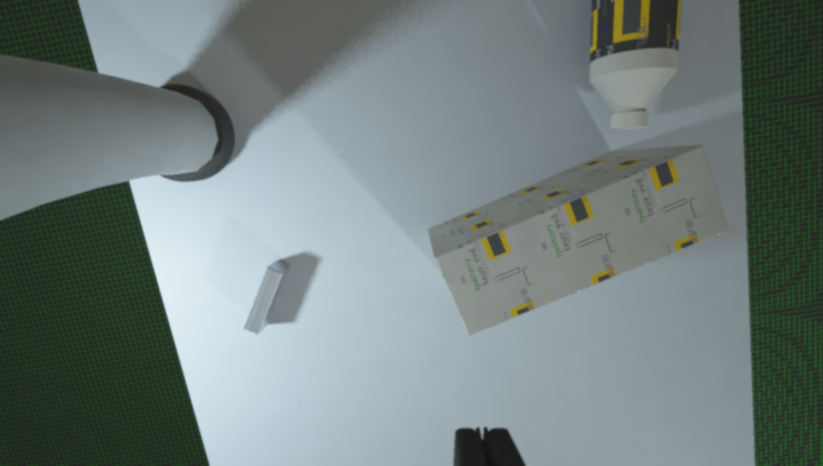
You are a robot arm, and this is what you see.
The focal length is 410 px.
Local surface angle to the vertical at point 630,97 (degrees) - 46°
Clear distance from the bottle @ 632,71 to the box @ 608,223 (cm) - 1.9 centimetres
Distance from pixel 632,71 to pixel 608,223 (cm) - 14.0 centimetres
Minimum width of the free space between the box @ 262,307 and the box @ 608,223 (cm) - 14.7 centimetres
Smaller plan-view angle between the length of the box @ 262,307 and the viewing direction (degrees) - 23°
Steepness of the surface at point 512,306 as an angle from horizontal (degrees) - 0°
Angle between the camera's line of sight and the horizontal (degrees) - 80°
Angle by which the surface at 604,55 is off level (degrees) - 67°
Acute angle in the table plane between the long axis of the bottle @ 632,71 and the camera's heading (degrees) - 2°
